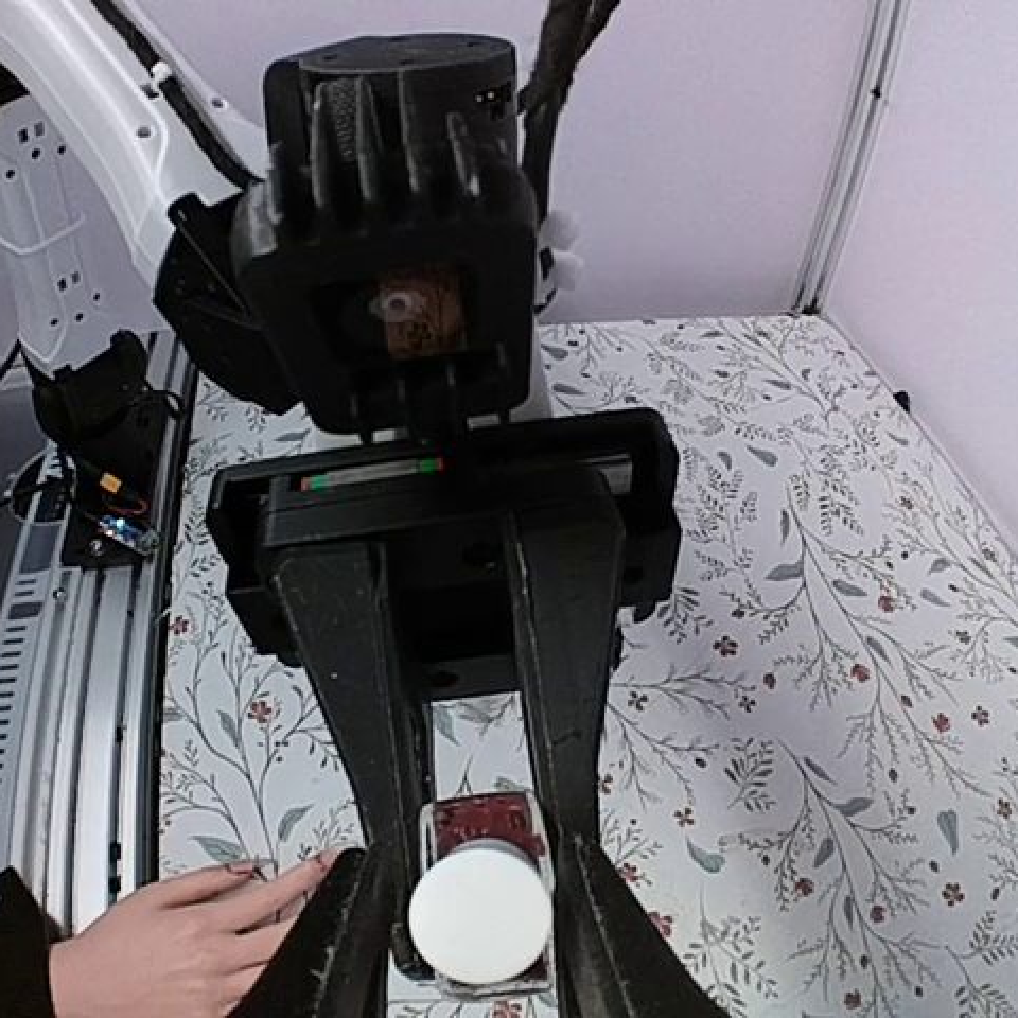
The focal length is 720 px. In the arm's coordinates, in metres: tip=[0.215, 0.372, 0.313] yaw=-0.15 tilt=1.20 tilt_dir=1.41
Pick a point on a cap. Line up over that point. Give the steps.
Cap: at (476, 915)
Going straight down, the gripper lands at: (454, 1009)
Error right in the picture: about 0.000 m
Error up in the picture: about -0.010 m (as if seen from straight overhead; perspective puts the point's pixel above the landing spot)
Picture right, in the arm's axes = (cos(yaw), sin(yaw)) = (cos(-0.15), sin(-0.15)) = (0.989, -0.149)
Picture up, in the arm's axes = (-sin(yaw), cos(yaw)) = (0.149, 0.989)
Move = error right * picture right + error up * picture up = 0.000 * (0.989, -0.149) + (-0.010) * (0.149, 0.989) = (-0.001, -0.010) m
Goal = tip + move = (0.215, 0.372) + (-0.001, -0.010) = (0.214, 0.362) m
Length of the move = sqrt((-0.001)^2 + (-0.010)^2) = 0.010 m
Already lined up (within 0.02 m)? 0.010 < 0.02, so yes
